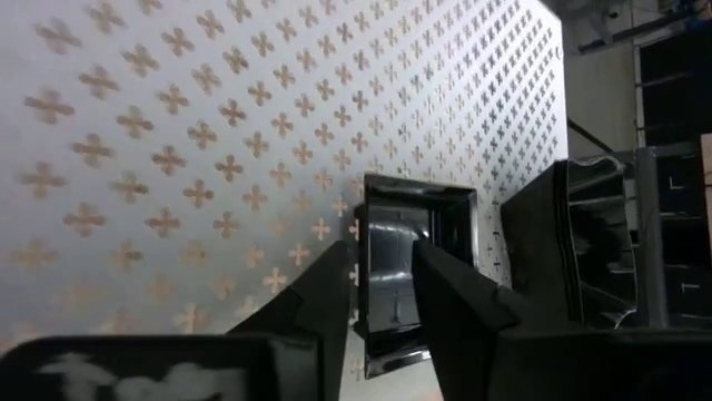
[request] Figure out whether the square dark mini plate at (412, 211) lies left or right of the hand.
[reply] With respect to the fingers, the square dark mini plate at (412, 211) is located on the right.
[request] Along the approach vector, what's the offset from the TCP to the square dark mini plate at (412, 211) in cm? A rough figure will do.
[reply] The approach-axis offset between the TCP and the square dark mini plate at (412, 211) is 3 cm.
